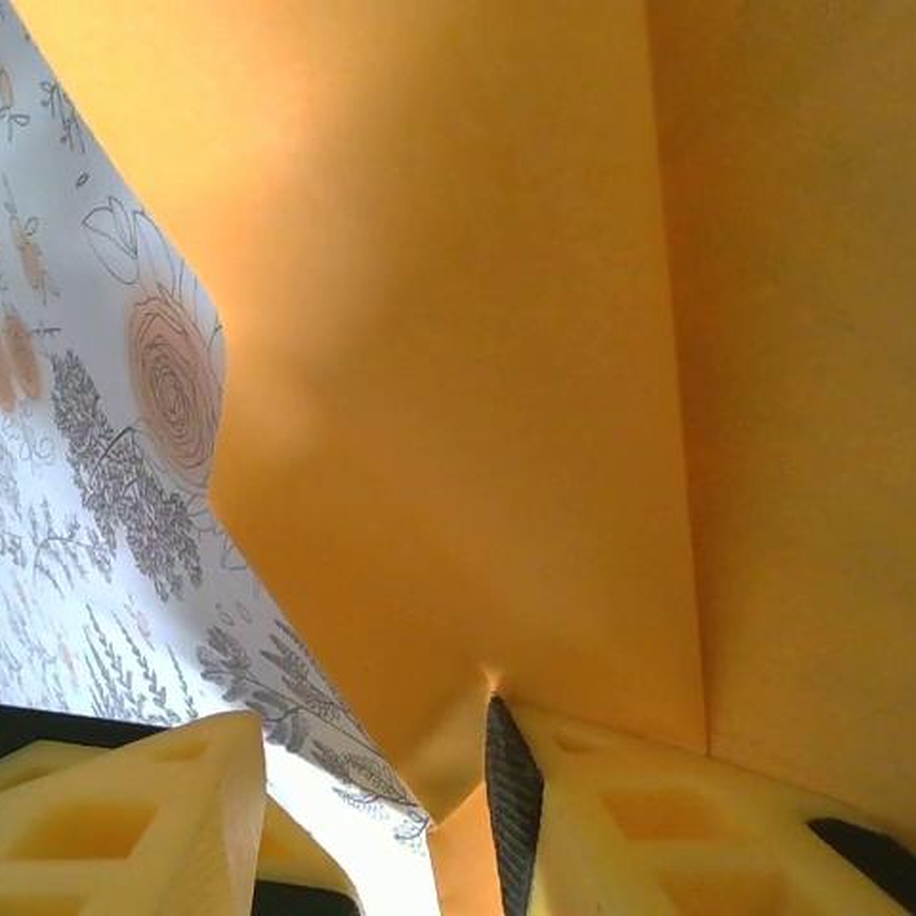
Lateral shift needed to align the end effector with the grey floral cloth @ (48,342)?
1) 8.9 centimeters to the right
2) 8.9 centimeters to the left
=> 2)
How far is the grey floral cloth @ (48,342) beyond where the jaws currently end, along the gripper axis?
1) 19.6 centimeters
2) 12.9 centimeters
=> 2)
